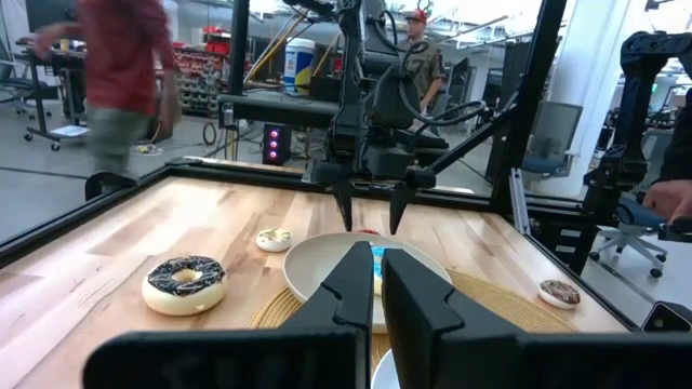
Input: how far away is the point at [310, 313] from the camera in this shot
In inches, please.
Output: Depth: 2.5 in.
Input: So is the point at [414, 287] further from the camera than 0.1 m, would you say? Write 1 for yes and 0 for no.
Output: 0
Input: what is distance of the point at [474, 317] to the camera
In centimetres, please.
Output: The camera is 6.2 cm from the point at [474, 317].
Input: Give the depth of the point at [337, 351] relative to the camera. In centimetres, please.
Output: Roughly 3.5 cm.
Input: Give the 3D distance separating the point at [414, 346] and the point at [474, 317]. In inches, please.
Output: It's about 0.6 in.
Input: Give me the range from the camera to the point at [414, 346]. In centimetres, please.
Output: Roughly 7.0 cm.
